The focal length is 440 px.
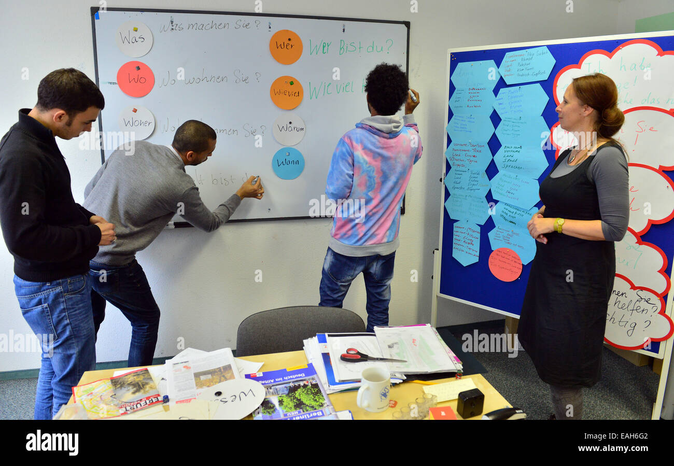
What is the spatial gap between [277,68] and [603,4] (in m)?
2.39

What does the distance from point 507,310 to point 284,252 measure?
138 cm

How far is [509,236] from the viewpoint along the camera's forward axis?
8.02ft

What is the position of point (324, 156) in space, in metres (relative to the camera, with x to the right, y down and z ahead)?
(-0.08, -0.47, 2.70)

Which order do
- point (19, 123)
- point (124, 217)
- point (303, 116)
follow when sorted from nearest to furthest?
point (19, 123)
point (124, 217)
point (303, 116)

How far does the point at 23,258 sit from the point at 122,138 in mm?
1047

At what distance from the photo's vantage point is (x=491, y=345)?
10.2ft

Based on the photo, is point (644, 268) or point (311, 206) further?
point (311, 206)

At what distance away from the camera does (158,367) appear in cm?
133

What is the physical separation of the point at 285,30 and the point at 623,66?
1738 millimetres

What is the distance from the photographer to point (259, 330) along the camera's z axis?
1.62 meters

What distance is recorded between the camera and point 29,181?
1.44m

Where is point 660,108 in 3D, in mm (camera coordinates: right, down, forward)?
(1469, -566, 1988)

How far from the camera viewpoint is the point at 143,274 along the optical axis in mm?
2195

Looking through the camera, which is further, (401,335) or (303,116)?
(303,116)

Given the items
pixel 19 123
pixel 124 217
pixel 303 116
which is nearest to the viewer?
pixel 19 123

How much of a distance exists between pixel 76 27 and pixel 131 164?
3.01ft

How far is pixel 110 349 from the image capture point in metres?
2.62

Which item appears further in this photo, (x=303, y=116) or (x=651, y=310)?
(x=303, y=116)

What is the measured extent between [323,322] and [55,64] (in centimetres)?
196

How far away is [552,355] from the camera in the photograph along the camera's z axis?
1.73 m

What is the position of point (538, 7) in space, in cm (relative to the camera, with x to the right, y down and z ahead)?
(136, -151, 294)

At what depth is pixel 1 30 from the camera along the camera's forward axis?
2.19m
